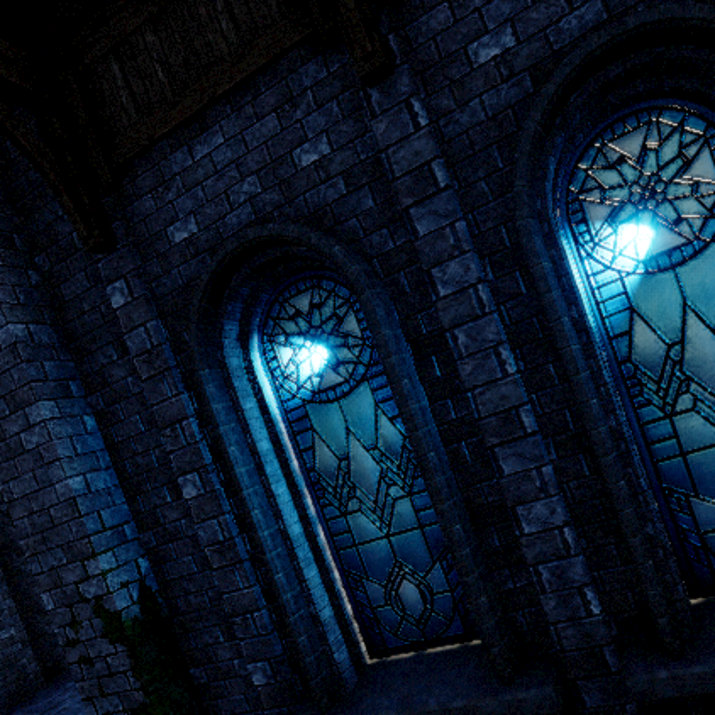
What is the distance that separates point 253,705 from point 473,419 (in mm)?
3722

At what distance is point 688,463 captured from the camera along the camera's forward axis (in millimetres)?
3845

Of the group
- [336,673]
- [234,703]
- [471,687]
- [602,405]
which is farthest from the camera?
[234,703]

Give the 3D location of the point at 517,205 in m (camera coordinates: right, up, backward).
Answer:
(1.11, 1.01, -3.76)

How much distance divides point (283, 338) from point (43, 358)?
2372 mm

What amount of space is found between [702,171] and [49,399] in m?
5.93

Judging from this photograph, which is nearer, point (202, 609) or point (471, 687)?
point (471, 687)

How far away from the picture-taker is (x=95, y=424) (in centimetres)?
587

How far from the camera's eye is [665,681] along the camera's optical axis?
3233 mm

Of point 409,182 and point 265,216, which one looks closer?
point 409,182

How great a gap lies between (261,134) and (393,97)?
1.22m

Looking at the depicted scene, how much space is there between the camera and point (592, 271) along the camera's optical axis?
164 inches

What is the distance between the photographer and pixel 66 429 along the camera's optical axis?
5.58 meters

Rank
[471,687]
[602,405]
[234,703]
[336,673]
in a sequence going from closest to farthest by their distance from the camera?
[602,405], [471,687], [336,673], [234,703]

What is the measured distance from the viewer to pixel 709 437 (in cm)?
379

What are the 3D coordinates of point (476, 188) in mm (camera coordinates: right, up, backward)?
(910, 1226, -4157)

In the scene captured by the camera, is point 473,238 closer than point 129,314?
Yes

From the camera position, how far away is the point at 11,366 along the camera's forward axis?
5602mm

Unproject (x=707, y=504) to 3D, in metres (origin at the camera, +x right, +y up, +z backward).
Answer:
(2.70, -1.12, -3.78)

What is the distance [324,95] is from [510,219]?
1829mm

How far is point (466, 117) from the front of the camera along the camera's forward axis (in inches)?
165

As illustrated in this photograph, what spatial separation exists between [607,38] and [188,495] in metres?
4.94

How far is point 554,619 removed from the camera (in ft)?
12.6
